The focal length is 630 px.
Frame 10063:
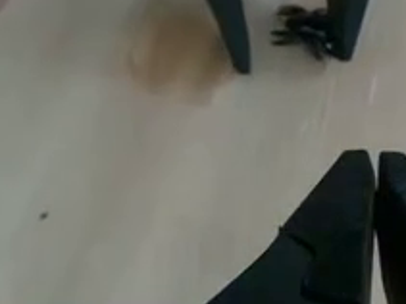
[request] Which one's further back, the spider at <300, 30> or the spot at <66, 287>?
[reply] the spider at <300, 30>
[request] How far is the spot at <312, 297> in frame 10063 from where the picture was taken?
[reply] 6.1cm
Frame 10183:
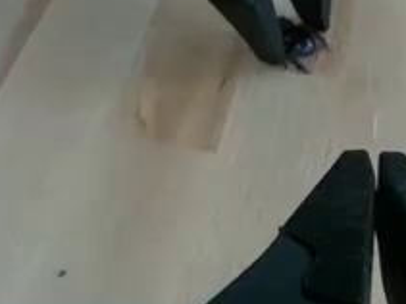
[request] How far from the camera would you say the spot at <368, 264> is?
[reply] 6.8cm
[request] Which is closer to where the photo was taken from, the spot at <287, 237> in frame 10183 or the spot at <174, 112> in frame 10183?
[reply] the spot at <287, 237> in frame 10183
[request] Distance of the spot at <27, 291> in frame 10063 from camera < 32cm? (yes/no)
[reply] yes
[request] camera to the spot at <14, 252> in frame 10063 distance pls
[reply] 20.4cm
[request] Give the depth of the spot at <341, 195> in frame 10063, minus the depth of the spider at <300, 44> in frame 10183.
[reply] -18.0cm
